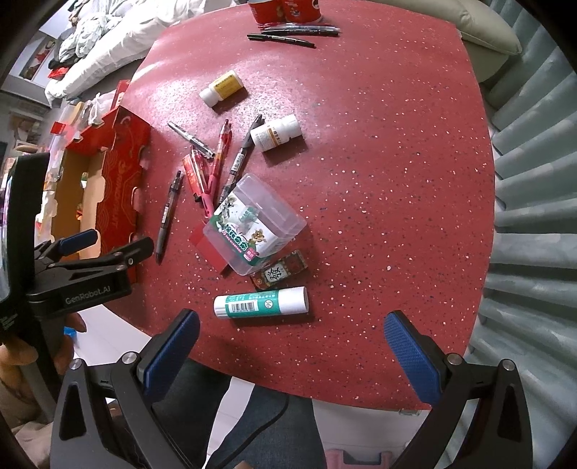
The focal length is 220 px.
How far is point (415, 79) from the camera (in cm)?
25.5
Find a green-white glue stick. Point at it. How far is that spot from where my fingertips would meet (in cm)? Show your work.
Where the fingertips would meet: at (292, 308), depth ~ 12.9 cm
Green-white glue stick: at (261, 301), depth ~ 27.5 cm
Ahead = object depth - fingertip depth = 27.5 - 12.9 = 14.6 cm
Right of the fingertips ~ -3.8 cm
Down from the fingertips ~ 3.3 cm
Total distance = sqrt(ahead**2 + right**2 + down**2) = sqrt(14.6**2 + (-3.8)**2 + 3.3**2) = 15.4 cm
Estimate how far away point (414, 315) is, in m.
0.270
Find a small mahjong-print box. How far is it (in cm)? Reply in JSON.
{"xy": [280, 270], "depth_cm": 29.3}
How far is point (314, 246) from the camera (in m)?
0.294
